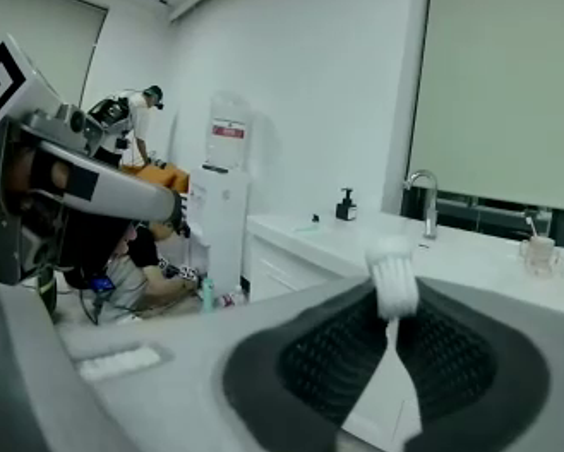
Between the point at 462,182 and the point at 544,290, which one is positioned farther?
the point at 462,182

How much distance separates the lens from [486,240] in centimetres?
76.6

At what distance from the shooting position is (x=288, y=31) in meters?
1.494

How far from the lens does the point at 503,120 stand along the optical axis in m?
0.759

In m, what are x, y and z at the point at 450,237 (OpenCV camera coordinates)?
(0.620, 0.074, 0.862)

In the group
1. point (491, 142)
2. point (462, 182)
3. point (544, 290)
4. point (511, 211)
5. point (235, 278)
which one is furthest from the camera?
point (235, 278)

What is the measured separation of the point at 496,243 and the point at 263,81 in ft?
5.739

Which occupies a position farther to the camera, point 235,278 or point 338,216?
point 235,278

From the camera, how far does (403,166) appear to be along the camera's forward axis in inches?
45.45

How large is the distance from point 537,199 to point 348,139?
0.924 meters

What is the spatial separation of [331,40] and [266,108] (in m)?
0.649

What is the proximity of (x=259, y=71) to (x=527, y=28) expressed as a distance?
1746 mm

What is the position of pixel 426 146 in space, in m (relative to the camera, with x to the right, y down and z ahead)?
(0.671, -0.364, 1.061)

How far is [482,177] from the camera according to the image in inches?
34.64

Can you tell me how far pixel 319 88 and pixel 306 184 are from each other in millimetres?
549

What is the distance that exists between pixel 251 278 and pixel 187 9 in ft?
12.747

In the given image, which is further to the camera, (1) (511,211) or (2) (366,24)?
(1) (511,211)

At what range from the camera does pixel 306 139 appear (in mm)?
1422

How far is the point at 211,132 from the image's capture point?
167.6 cm

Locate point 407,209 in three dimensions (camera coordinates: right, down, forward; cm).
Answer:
(64.5, -6.4, 126.7)

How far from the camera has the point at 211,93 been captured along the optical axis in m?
2.354

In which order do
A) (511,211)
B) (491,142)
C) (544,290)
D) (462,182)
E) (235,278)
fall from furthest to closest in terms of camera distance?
1. (235,278)
2. (511,211)
3. (462,182)
4. (491,142)
5. (544,290)

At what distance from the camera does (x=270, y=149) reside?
1.679 m
